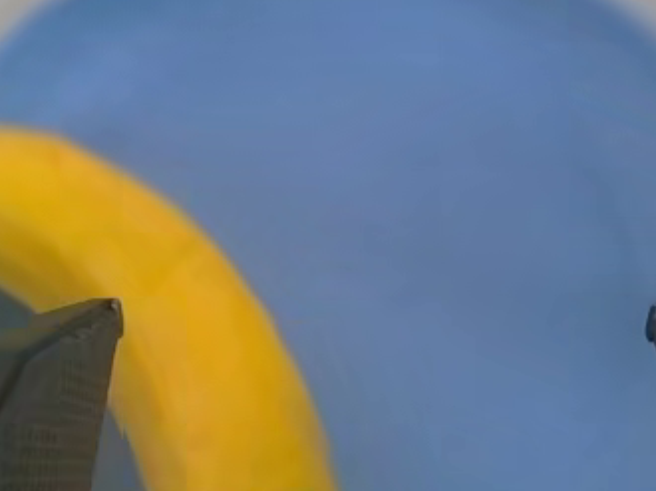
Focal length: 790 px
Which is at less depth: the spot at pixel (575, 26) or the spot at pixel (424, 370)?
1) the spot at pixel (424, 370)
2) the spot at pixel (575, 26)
1)
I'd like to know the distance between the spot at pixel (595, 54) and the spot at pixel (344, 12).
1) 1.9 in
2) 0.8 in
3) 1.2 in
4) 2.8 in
4)
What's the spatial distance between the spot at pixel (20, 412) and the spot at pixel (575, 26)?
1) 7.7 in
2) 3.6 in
1)
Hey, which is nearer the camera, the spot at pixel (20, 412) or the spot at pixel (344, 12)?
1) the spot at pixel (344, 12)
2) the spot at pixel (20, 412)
2)
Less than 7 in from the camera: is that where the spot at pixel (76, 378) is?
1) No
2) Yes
2)
